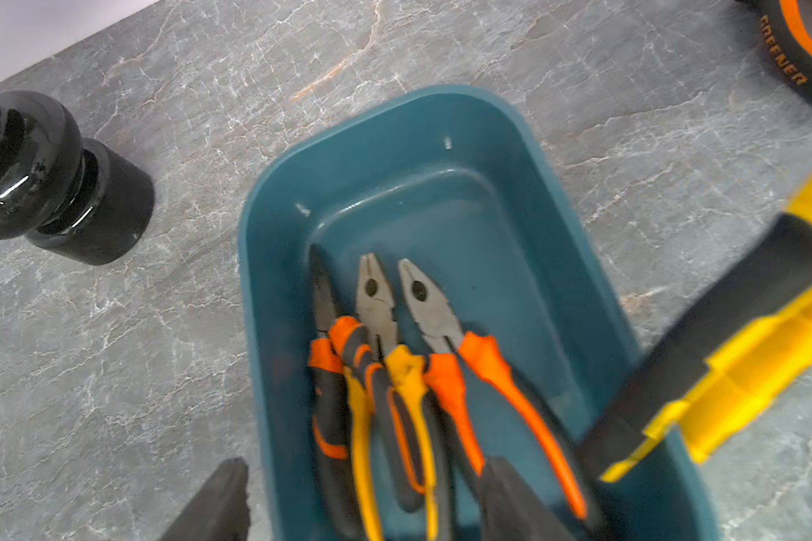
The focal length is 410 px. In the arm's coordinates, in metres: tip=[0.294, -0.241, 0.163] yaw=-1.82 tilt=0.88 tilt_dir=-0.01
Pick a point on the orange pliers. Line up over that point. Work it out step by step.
Orange pliers: at (444, 336)
Spot straight below the gripper: (423, 451)
Gap right in the image: about 0.014 m
Gap up in the image: about 0.054 m
Image right, in the arm's axes = (cos(yaw), sin(yaw)) = (cos(-1.82), sin(-1.82)) = (-0.247, -0.969)
Image up, in the arm's axes = (-sin(yaw), cos(yaw)) = (0.969, -0.247)
Move = gap right * image right + gap up * image up = 0.014 * (-0.247, -0.969) + 0.054 * (0.969, -0.247) = (0.049, -0.027) m
Target = tip + move = (0.294, -0.241) + (0.049, -0.027) = (0.343, -0.268) m
Distance to move = sqrt(0.049^2 + (-0.027)^2) = 0.056 m
Lined up before moving (within 0.02 m)? 0.056 >= 0.02, so no
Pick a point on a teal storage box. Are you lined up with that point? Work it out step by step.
Teal storage box: at (428, 182)
Spot straight below the gripper: (423, 451)
Gap right in the image: about 0.011 m
Gap up in the image: about 0.153 m
Image right, in the arm's axes = (cos(yaw), sin(yaw)) = (cos(-1.82), sin(-1.82)) = (-0.247, -0.969)
Image up, in the arm's axes = (-sin(yaw), cos(yaw)) = (0.969, -0.247)
Move = gap right * image right + gap up * image up = 0.011 * (-0.247, -0.969) + 0.153 * (0.969, -0.247) = (0.146, -0.048) m
Target = tip + move = (0.294, -0.241) + (0.146, -0.048) = (0.440, -0.289) m
Distance to move = sqrt(0.146^2 + (-0.048)^2) = 0.154 m
Lined up (within 0.02 m)? 0.154 >= 0.02, so no
